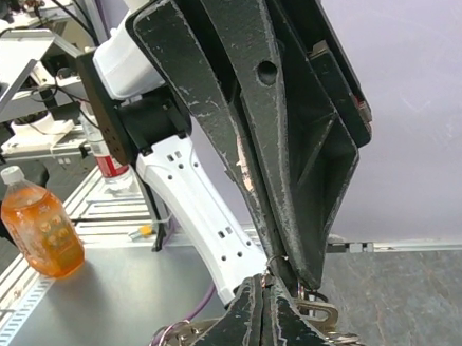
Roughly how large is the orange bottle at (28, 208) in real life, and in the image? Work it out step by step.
Actual size ≈ 20.7 cm
Edges: (5, 168), (69, 275)
Apparent size = √((69 - 5)² + (275 - 168)²) = 125 px
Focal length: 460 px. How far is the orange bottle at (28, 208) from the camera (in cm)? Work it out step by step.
Depth = focal length × actual size / apparent size = 460 × 20.7 / 125 = 76.2 cm
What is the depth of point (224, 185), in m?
0.806
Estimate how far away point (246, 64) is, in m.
0.167
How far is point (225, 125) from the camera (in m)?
0.178
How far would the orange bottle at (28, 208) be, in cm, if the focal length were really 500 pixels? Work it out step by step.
Depth = focal length × actual size / apparent size = 500 × 20.7 / 125 = 82.8 cm
